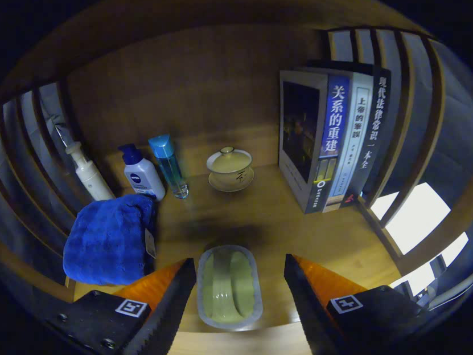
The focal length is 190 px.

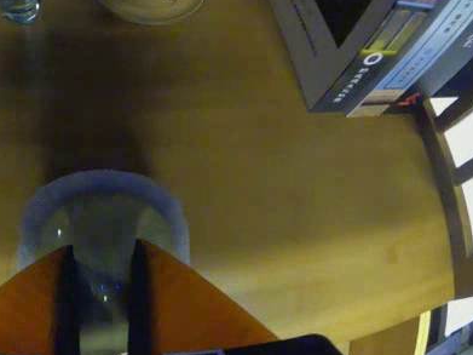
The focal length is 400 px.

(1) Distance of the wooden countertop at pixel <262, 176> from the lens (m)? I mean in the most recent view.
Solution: 0.279 meters
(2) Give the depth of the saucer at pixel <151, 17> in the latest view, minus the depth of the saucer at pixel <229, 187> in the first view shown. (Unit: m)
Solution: -0.091 meters
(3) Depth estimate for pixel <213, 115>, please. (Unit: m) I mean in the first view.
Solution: 0.360 meters
